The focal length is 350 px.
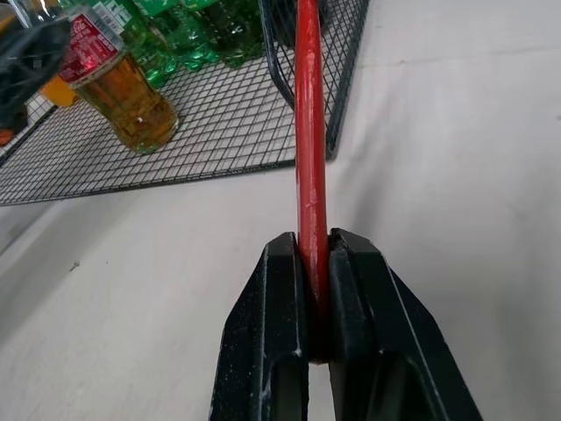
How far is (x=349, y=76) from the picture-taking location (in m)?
0.252

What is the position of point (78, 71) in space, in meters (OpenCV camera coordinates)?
(-0.148, -0.102, 0.254)

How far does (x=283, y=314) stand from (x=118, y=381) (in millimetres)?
154

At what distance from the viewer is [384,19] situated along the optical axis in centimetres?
28.8

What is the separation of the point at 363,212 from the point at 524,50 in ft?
0.463

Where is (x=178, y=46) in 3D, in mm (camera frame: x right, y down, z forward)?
(-103, -170, 360)

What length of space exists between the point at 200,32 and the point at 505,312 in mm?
347

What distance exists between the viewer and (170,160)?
0.290 metres

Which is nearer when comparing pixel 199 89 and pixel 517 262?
pixel 517 262

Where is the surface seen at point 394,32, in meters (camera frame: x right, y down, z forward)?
(0.093, -0.140, 0.271)

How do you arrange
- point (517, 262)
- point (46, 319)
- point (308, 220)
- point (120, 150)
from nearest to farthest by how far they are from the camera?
point (308, 220)
point (517, 262)
point (46, 319)
point (120, 150)

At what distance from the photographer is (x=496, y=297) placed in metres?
0.127

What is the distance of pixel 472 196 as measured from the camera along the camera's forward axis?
0.511 feet

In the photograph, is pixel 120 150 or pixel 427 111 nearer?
pixel 427 111

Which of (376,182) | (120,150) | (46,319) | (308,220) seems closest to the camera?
(308,220)

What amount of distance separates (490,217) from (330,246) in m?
0.098

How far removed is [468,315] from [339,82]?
18.0 centimetres

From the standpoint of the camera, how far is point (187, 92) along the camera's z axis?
366mm

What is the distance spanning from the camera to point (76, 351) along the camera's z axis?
7.75 inches

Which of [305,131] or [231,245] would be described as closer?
[305,131]

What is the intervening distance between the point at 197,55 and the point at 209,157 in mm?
167

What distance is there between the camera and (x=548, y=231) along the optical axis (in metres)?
0.134

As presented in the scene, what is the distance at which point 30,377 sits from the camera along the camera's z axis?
0.651 feet
